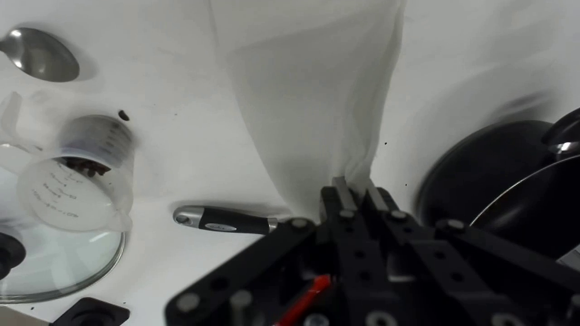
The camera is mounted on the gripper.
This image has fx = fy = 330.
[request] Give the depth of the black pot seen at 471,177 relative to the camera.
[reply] I'd estimate 17.5 in.
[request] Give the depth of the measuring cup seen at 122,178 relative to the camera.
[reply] I'd estimate 11.1 in.
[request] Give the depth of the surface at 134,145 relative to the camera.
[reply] I'd estimate 13.9 in.
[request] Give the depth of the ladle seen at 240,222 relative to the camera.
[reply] I'd estimate 16.8 in.
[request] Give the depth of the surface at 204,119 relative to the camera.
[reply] I'd estimate 14.0 in.
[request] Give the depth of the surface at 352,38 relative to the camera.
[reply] I'd estimate 12.6 in.
